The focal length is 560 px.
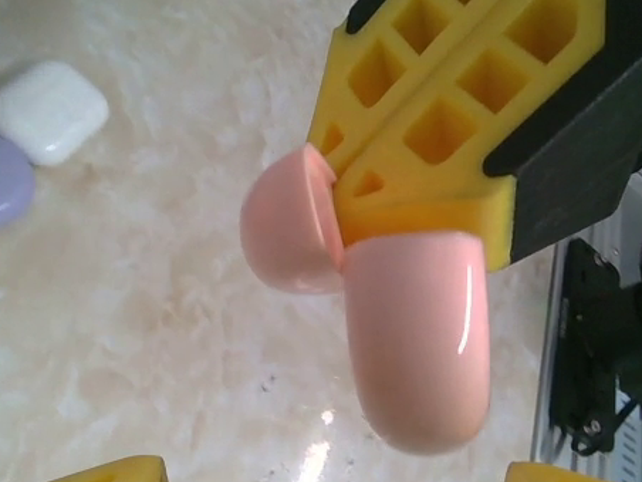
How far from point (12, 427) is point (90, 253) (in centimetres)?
9.3

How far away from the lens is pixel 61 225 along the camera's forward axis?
0.964 ft

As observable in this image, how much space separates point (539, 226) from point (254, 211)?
57 millimetres

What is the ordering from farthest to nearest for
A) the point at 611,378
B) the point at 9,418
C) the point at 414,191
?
the point at 611,378 → the point at 9,418 → the point at 414,191

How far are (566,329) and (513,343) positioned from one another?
0.068 m

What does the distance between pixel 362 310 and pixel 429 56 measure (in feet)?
0.168

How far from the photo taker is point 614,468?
447mm

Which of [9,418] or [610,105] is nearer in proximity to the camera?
[610,105]

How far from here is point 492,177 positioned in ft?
0.295

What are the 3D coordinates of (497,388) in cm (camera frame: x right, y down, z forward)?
(13.4, 11.2, 41.2)

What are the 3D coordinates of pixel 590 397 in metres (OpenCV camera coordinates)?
(0.226, 0.131, 0.453)

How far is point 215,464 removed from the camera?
283mm

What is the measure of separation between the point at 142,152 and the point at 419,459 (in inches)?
10.10

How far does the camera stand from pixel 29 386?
0.836 ft

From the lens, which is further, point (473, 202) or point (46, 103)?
point (46, 103)

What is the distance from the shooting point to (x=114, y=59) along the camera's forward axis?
353mm

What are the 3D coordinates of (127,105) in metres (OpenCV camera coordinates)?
(-0.116, -0.081, 0.344)

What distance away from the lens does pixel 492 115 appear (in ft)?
0.302

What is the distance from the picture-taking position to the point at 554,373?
1.486ft

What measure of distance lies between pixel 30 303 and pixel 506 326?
34.3 cm

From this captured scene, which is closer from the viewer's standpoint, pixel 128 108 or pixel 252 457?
pixel 252 457

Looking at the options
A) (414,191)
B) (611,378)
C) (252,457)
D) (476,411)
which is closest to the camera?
(476,411)

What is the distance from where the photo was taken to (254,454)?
296mm
